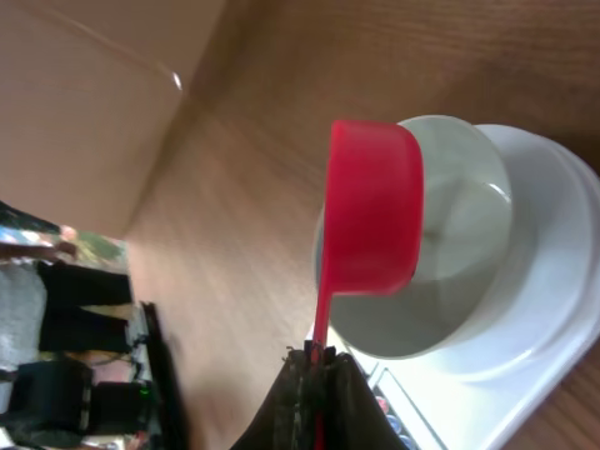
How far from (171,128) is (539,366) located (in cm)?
88.2

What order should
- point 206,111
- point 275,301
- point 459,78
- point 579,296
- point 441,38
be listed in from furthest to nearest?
point 206,111 > point 275,301 > point 441,38 > point 459,78 > point 579,296

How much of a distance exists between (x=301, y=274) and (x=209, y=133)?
41.3 centimetres

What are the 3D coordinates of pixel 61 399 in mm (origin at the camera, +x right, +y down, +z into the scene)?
(-252, 185, 447)

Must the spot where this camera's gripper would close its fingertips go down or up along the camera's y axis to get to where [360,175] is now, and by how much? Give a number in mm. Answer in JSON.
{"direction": "up", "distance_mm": 47}

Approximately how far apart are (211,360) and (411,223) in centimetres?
43.6

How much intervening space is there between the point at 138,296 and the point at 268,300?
0.449m

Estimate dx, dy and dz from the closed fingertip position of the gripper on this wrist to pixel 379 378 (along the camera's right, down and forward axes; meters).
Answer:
(0.045, 0.064, 0.163)

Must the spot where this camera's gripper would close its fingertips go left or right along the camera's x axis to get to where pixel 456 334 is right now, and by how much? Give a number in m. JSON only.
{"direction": "right", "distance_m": 0.054}

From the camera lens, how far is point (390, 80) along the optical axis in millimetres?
363

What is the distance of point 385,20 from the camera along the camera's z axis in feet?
1.292

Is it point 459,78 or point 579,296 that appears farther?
point 459,78

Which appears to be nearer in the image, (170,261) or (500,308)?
(500,308)

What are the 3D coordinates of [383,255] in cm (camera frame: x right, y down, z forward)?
(2.2, 0.8, 10.4)

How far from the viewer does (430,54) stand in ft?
1.084

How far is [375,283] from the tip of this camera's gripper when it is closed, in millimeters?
27

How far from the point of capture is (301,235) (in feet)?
1.336

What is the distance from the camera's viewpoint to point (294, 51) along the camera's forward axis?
0.539 metres

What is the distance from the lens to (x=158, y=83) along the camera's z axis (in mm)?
889

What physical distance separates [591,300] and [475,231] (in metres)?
0.060

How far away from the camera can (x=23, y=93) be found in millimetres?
812

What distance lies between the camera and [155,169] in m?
0.926

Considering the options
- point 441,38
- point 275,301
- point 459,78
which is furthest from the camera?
point 275,301

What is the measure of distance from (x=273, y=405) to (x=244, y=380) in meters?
0.378

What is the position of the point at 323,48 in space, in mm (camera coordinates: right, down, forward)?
(28, -210, 479)

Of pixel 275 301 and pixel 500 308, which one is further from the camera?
pixel 275 301

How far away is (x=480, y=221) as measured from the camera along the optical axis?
0.205 metres
